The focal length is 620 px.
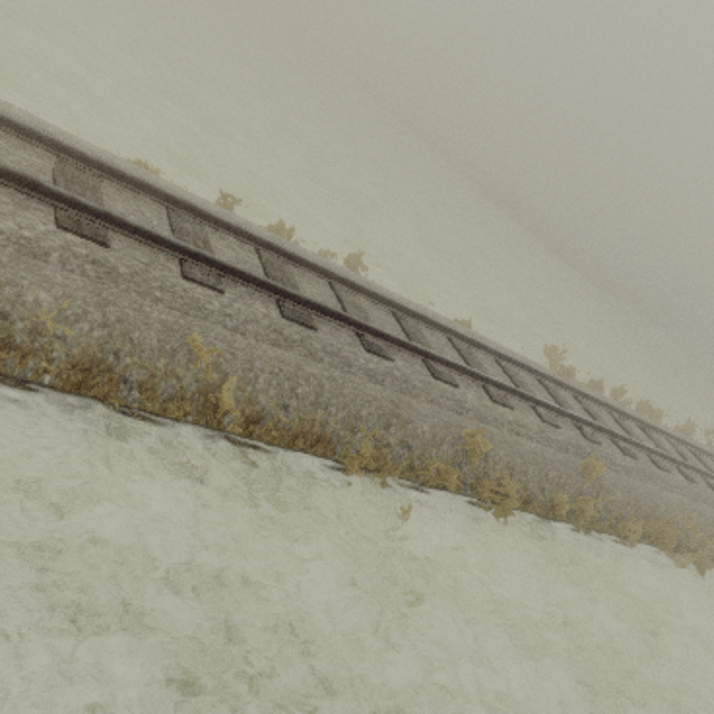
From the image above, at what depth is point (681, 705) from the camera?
843 cm

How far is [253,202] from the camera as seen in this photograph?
668 inches

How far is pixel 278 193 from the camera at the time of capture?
19.1 m

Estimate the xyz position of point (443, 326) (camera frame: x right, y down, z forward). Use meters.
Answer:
(1.67, -0.50, 12.11)

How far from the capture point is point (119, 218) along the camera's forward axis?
7.65m

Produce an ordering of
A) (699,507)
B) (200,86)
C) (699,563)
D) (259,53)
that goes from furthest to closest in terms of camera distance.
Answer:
1. (259,53)
2. (200,86)
3. (699,507)
4. (699,563)

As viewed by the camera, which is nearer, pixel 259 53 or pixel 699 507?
pixel 699 507

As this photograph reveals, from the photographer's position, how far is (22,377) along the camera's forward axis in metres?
5.88

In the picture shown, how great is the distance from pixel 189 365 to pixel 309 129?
87.5 feet

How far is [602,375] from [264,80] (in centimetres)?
2350

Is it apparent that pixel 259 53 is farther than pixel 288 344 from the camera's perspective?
Yes

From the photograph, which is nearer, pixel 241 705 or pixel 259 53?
pixel 241 705

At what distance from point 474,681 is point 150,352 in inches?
202

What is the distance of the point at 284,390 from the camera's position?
7499 mm

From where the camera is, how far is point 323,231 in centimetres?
1840

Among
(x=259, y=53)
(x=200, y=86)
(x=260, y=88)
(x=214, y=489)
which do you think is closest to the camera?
(x=214, y=489)

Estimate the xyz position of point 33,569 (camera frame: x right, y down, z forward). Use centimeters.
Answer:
(-266, 176, 495)

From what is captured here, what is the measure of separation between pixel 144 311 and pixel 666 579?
36.0 ft

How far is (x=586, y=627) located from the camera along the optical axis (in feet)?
28.8
